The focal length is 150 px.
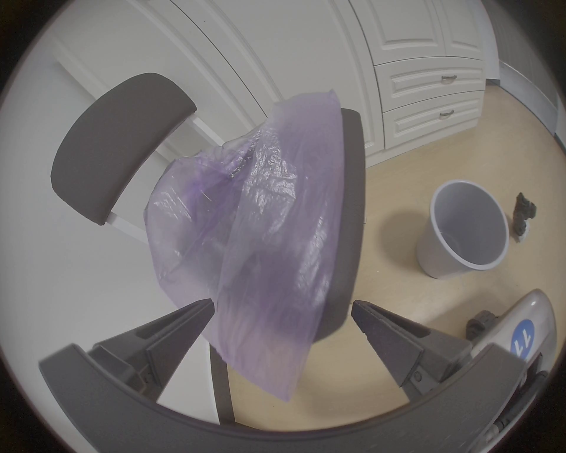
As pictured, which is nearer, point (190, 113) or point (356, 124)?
point (356, 124)

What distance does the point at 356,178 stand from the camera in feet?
0.533

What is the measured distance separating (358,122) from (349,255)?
9.35 inches

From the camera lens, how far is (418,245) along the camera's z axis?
416 mm

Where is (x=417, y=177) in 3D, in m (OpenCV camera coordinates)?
(0.592, -0.220, 0.520)

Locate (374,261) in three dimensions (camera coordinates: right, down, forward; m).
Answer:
(0.322, 0.121, 0.485)

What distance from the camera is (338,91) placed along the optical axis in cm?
37.5

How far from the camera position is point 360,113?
1.433 ft

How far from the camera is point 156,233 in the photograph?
6.30 inches

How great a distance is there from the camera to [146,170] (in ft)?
1.477

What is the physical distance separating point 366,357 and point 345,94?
85.4cm

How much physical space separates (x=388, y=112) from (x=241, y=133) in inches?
22.11

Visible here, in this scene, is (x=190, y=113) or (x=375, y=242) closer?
(x=190, y=113)

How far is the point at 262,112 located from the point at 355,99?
0.321 m

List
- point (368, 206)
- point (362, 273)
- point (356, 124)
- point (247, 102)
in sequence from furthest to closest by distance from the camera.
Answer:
point (368, 206)
point (362, 273)
point (247, 102)
point (356, 124)

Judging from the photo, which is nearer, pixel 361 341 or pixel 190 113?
pixel 190 113

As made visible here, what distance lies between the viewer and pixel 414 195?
0.502 m

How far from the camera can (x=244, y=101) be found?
37.9cm

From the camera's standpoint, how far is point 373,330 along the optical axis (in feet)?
0.222

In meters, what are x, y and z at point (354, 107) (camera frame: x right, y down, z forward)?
(0.252, -0.419, 0.420)

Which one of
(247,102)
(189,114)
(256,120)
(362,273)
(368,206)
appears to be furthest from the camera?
(368,206)

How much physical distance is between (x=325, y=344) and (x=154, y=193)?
2.001 feet

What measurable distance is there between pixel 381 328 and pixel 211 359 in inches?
30.64
